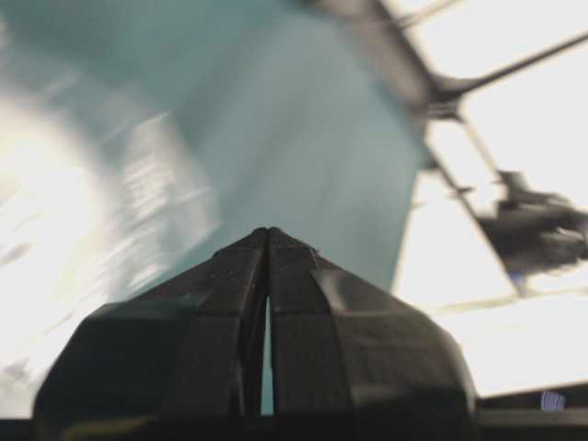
From the camera's point of view, how much farther is point <245, 187> than point <76, 258>? (in mm) Answer: 131 mm
Which of point <229, 202> and point <66, 27> is at the front, depth-wise? Answer: point <66, 27>
how about point <22, 298>, is it farther than 180 mm from the camera Answer: yes
How far is point <29, 271> from me, looking through this camera? (in mm) Answer: 327 mm
distance camera point <26, 124>
(in mm) Answer: 351 mm
